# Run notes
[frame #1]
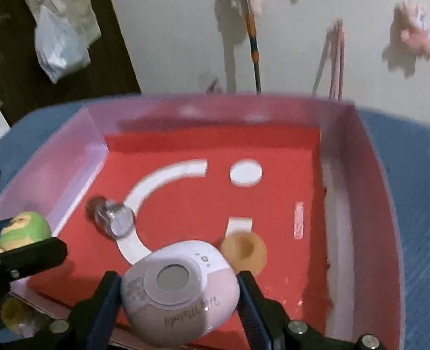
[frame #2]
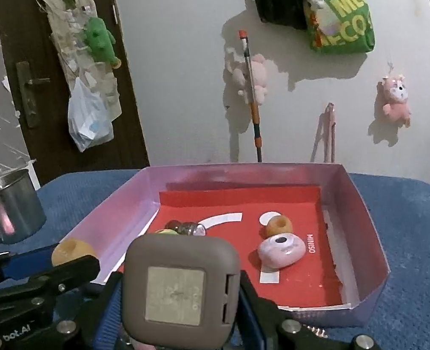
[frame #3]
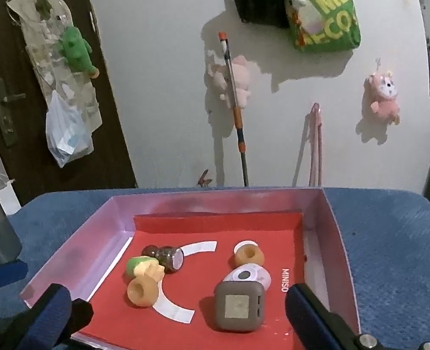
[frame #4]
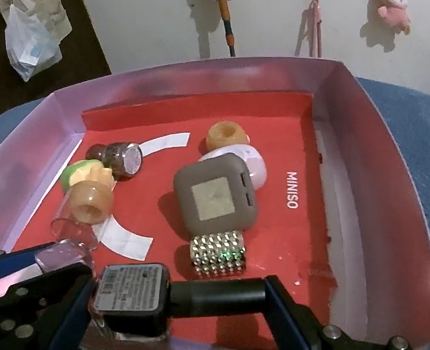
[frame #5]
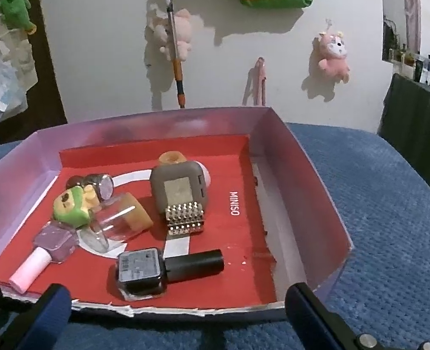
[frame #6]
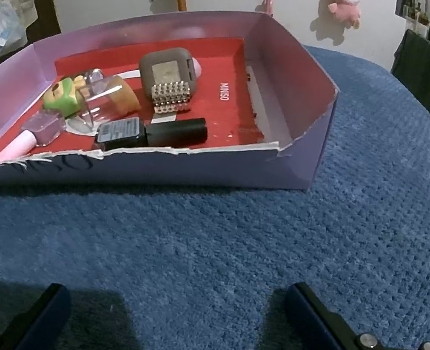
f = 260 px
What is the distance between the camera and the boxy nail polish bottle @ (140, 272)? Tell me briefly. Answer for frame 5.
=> Depth: 15.9 centimeters.
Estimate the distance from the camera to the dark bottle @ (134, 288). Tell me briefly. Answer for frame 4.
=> 9.9 centimeters, roughly.
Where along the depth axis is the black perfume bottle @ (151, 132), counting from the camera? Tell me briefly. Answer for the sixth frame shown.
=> Maybe 16.9 centimeters.
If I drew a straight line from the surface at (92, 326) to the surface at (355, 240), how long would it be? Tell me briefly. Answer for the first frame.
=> Somewhere around 19.0 centimeters.
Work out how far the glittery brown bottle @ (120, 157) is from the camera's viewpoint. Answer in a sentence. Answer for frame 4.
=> It's roughly 21.1 centimeters from the lens.
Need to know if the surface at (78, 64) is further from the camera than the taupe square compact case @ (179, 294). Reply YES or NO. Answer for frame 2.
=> YES.
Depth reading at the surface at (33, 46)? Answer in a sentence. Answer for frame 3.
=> That's 77.2 centimeters.
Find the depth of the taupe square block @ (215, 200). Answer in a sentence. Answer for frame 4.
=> That's 15.8 centimeters.
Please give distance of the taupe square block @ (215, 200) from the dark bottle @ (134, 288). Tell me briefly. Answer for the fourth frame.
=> Approximately 7.5 centimeters.
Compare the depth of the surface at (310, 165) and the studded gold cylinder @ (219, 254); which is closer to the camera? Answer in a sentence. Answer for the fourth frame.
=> Pretty sure it's the studded gold cylinder @ (219, 254).
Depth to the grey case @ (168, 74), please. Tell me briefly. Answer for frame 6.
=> 21.7 centimeters, roughly.
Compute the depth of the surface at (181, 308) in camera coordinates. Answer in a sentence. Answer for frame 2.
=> It's 8.9 centimeters away.
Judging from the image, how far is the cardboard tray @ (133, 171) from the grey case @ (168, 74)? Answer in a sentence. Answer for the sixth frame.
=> That's roughly 11.7 centimeters.
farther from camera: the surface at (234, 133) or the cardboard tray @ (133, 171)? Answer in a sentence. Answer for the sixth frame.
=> The surface at (234, 133) lies farther out.
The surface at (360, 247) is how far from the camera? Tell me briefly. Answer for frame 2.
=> Somewhere near 23.7 centimeters.
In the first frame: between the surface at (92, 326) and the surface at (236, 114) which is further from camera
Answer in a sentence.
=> The surface at (236, 114) lies farther out.
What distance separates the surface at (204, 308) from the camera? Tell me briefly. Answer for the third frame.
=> Roughly 25.5 centimeters.
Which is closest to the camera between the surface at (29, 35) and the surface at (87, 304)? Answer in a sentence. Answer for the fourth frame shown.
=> It looks like the surface at (87, 304) is nearer.
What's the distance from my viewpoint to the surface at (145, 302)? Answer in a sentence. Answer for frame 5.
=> The depth is 16.0 centimeters.
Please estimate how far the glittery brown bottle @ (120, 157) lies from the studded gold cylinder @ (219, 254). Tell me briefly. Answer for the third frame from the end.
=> 12.6 centimeters or so.
